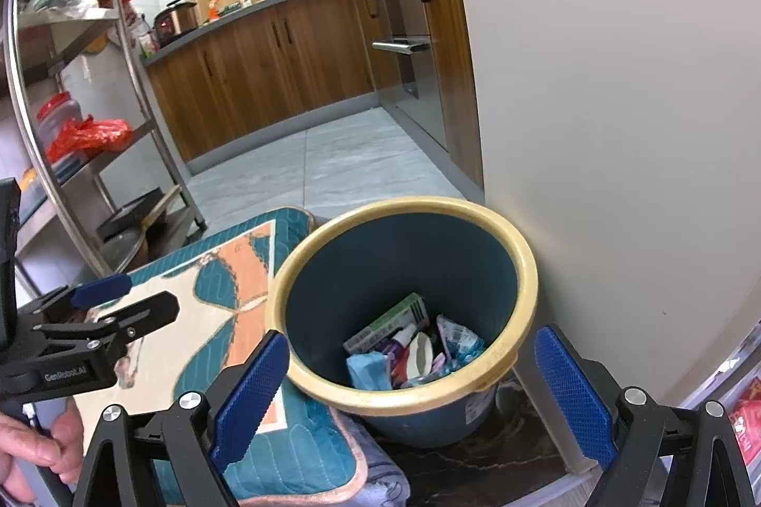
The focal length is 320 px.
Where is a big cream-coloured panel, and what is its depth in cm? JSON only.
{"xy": [648, 106], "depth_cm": 11.6}
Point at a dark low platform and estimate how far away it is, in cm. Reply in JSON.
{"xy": [518, 462], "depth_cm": 34.2}
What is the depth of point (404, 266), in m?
0.425
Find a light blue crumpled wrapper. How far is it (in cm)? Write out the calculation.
Pixel: (369, 368)
Edge pixels: (348, 374), (390, 370)
Size in pixels = sqrt((390 - 348)**2 + (374 - 370)**2) = 42 px
Real size ~ 4.9 cm
Distance = focal length * real size / size in pixels = 320 * 4.9 / 42 = 37.3 cm
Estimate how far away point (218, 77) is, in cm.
130.5
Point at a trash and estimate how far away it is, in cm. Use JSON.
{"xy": [413, 347], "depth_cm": 41.0}
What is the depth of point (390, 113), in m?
1.489
